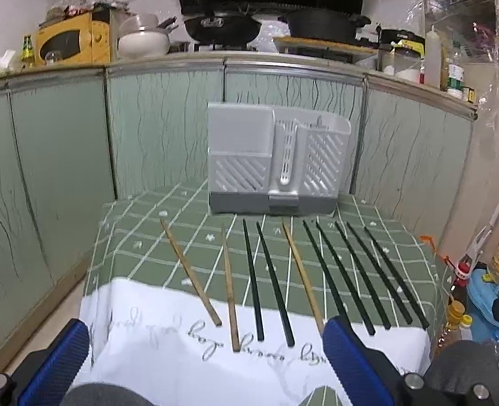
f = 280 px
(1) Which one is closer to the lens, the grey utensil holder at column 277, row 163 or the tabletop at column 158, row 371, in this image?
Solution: The tabletop
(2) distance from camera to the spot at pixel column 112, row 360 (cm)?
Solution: 23.4 cm
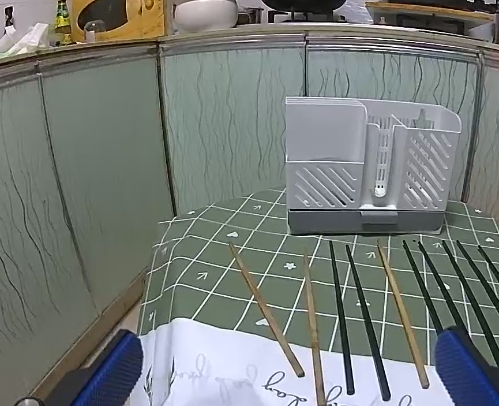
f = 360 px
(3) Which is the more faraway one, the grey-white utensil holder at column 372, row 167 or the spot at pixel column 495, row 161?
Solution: The spot at pixel column 495, row 161
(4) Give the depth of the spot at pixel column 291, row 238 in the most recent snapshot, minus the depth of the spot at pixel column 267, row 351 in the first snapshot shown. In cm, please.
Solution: 25.0 cm
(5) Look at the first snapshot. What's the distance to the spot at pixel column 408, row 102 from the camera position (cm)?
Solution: 78.1 cm
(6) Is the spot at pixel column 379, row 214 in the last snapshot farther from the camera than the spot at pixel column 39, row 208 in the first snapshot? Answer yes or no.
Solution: No
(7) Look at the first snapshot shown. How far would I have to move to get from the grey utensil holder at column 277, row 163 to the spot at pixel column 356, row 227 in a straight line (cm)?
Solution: 18.6 cm
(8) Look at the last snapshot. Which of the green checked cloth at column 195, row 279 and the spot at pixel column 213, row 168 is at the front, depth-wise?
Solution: The green checked cloth at column 195, row 279
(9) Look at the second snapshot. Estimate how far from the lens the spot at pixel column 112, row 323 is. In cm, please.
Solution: 94.0 cm
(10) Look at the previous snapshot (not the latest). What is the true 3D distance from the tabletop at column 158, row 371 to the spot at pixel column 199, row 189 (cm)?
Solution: 41.0 cm
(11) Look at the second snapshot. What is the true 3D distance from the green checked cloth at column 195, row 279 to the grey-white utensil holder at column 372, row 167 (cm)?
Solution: 27.5 cm
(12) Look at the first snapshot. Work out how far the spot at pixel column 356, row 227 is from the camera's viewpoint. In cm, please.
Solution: 50.3 cm
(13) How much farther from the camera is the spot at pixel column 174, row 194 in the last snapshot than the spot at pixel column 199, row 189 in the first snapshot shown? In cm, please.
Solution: 60.9 cm
